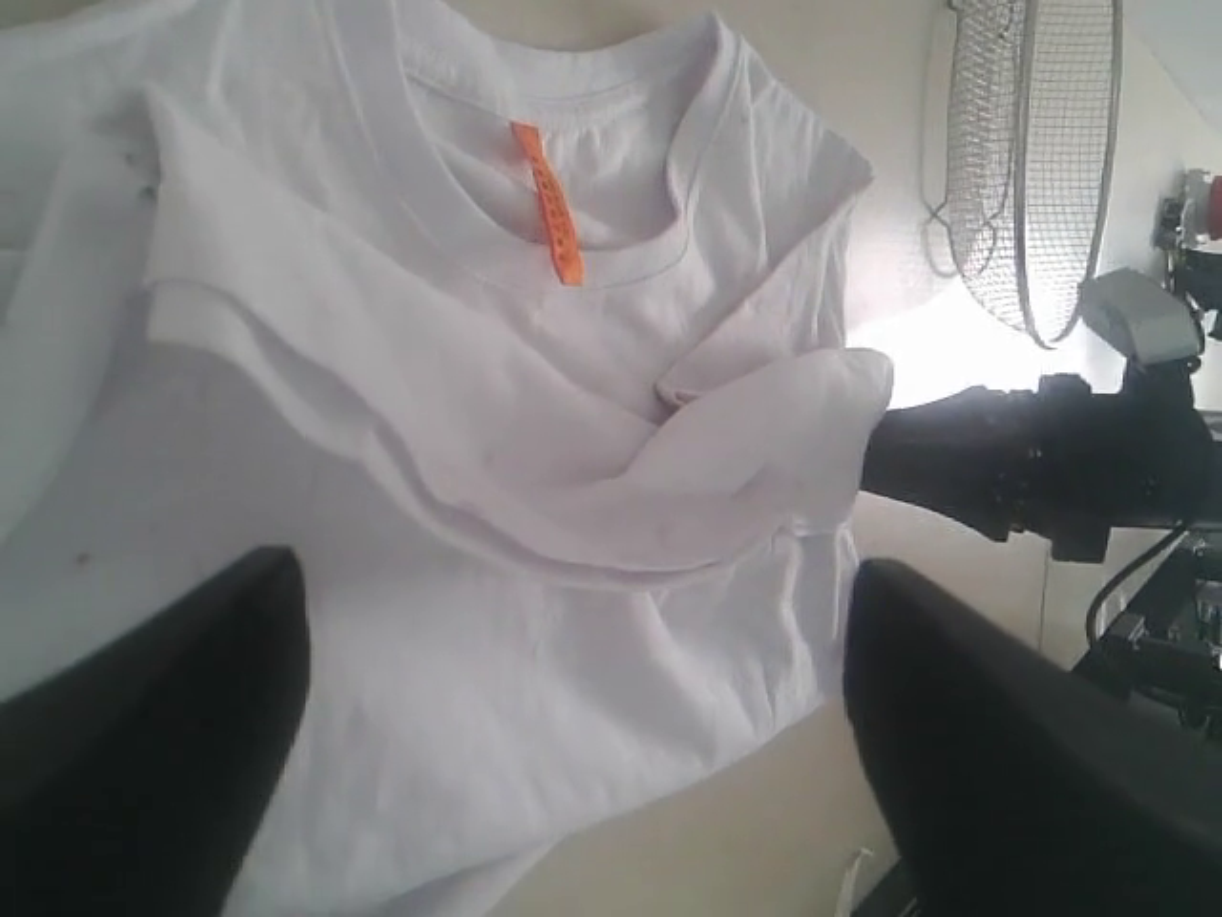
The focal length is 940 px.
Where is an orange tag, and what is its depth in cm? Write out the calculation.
Location: (562, 234)
Edges: (527, 124), (576, 285)
Span in pixels = sqrt((576 - 527)^2 + (285 - 124)^2) = 168 px
Physical span ≈ 5.4 cm
Depth = focal length * physical span / span in pixels = 940 * 5.4 / 168 = 30.2 cm
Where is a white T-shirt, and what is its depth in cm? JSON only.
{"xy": [426, 415], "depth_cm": 28.8}
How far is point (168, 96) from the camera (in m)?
0.214
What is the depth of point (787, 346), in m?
0.455
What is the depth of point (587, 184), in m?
0.337
